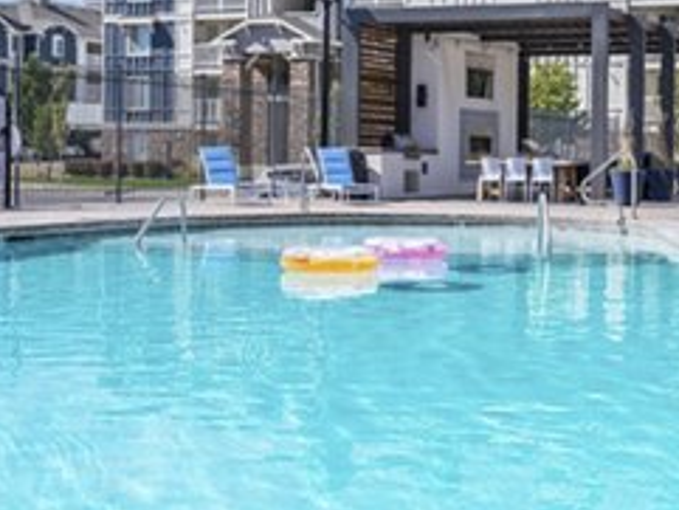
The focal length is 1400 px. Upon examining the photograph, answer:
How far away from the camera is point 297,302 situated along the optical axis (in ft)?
37.2

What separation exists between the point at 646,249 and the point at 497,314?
5.77 m

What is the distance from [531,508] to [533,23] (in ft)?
63.1

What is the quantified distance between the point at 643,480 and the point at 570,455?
1.62 feet

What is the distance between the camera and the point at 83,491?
5692 millimetres

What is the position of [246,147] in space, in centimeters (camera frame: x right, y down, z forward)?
(-265, -311, 4114)

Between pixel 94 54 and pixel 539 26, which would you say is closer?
pixel 539 26

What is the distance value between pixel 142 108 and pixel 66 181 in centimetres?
1947

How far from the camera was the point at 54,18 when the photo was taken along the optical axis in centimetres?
7172

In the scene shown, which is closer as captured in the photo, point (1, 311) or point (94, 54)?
point (1, 311)

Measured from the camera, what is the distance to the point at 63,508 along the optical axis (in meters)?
5.45

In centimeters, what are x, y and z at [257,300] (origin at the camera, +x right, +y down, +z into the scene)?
(-65, 36, 1155)

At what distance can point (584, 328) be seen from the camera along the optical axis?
9951 mm

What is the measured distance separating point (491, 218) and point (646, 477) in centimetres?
1371

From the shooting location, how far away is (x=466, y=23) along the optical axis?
24091 millimetres

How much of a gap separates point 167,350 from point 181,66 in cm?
4533

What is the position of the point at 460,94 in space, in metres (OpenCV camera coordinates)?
(2.30, -3.07, 26.67)

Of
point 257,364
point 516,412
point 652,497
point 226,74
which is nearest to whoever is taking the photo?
point 652,497

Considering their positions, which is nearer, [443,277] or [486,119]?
[443,277]

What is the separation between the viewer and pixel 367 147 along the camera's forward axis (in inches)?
971

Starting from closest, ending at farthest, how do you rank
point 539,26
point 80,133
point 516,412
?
point 516,412
point 539,26
point 80,133

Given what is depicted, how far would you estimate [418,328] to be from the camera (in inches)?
389

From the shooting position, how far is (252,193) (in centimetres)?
2369
